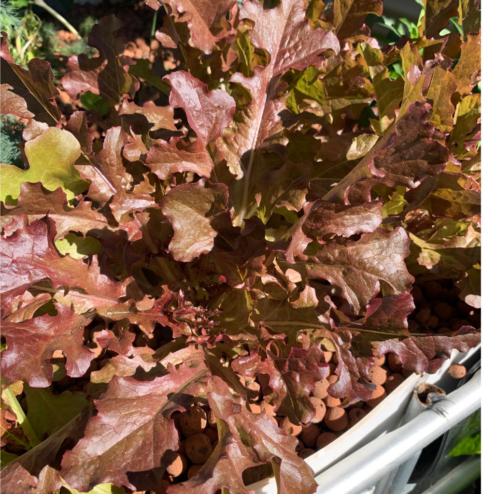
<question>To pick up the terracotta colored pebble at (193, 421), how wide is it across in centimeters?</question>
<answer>1.4 cm</answer>
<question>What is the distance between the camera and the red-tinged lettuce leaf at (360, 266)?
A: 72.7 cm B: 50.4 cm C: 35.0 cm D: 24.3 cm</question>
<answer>C</answer>
